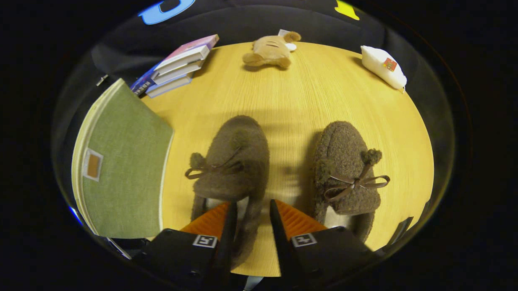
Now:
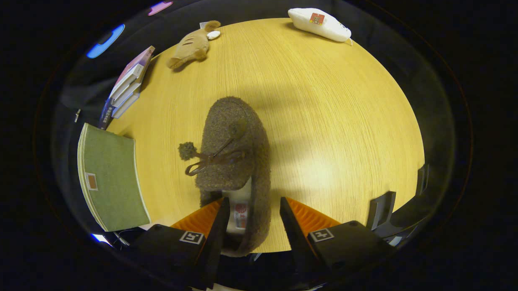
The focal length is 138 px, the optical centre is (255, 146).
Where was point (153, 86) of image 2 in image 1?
[213, 76]
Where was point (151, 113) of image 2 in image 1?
[209, 105]
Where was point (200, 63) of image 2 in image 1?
[280, 71]
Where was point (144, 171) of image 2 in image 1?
[177, 171]
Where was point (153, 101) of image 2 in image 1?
[213, 92]
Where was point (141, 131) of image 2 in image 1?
[187, 121]
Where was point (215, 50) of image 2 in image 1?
[295, 63]
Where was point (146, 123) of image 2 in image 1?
[198, 113]
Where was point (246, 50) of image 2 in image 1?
[329, 75]
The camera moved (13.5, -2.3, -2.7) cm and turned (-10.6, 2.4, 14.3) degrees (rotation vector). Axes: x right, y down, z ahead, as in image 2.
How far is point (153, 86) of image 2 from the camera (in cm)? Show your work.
In image 1: (213, 76)
Lens distortion: too large to triangulate
Depth: about 30.6 cm
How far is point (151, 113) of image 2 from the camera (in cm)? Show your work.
In image 1: (209, 105)
Lens distortion: too large to triangulate
Depth: about 27.8 cm
